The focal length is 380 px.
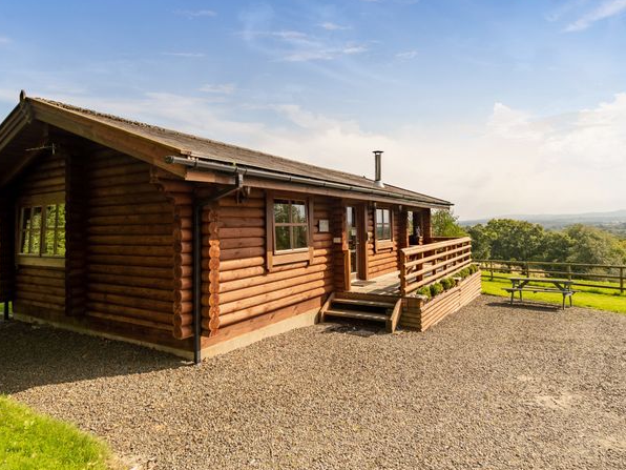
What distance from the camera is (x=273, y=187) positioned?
23.8 feet

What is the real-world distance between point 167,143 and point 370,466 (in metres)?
5.02

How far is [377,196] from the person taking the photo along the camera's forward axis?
11.0 metres

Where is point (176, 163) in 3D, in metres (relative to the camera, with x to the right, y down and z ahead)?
(-1.90, -1.02, 5.34)

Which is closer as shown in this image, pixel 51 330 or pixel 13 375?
pixel 13 375

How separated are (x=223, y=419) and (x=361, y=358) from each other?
298cm

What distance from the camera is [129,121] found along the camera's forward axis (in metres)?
8.78

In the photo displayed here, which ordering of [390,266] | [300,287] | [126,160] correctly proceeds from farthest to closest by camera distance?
[390,266], [300,287], [126,160]

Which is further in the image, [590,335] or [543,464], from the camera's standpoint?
[590,335]

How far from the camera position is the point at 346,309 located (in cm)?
1002

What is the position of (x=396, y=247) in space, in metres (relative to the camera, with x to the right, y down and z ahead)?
(3.28, 0.46, 14.54)

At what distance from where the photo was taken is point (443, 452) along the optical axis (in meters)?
4.08

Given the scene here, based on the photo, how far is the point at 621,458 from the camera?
3.93 m

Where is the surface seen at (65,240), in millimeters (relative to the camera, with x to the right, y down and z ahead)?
(-5260, 86, 8349)

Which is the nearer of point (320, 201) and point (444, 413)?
point (444, 413)

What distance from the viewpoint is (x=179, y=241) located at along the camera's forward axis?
6439mm

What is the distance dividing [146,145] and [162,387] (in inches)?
144

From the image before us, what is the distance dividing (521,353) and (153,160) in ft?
25.1

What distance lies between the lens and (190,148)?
6.16 meters

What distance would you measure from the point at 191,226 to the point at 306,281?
346 cm

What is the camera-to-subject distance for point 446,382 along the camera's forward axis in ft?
19.7

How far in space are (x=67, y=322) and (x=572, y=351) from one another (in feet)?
36.4

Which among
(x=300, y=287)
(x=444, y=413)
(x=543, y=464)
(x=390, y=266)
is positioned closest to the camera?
(x=543, y=464)
